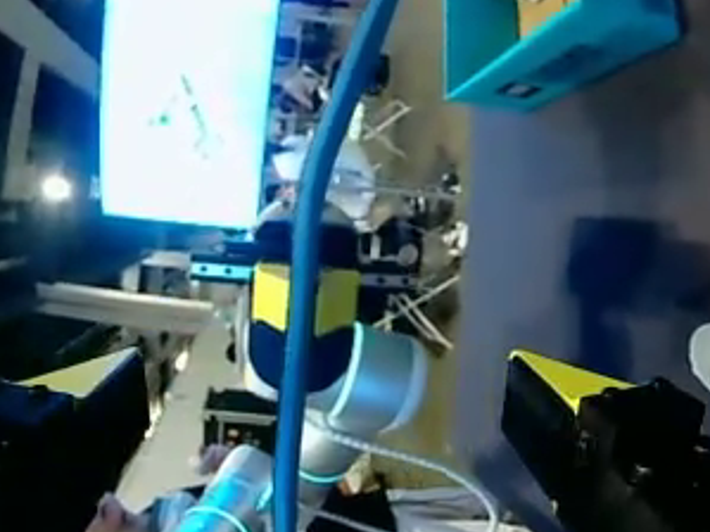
> From where the camera stands, is the spot at pixel (468, 226) or the spot at pixel (165, 214) closer?
The spot at pixel (468, 226).
> Compare the spot at pixel (15, 129) with the spot at pixel (51, 207): which one is closer to the camera?
The spot at pixel (15, 129).
> Is it more than 60 cm from the camera to the spot at pixel (449, 507)? True or false?
True.
> Is the spot at pixel (146, 238) less than 1000 cm away from where the picture was taken? True or false?
True.
> What's the camera depth reading for the spot at pixel (72, 212)? A rough figure will do.
598 cm.
> distance the spot at pixel (165, 214) and the spot at pixel (51, 207)
A rough figure will do.
495 cm.
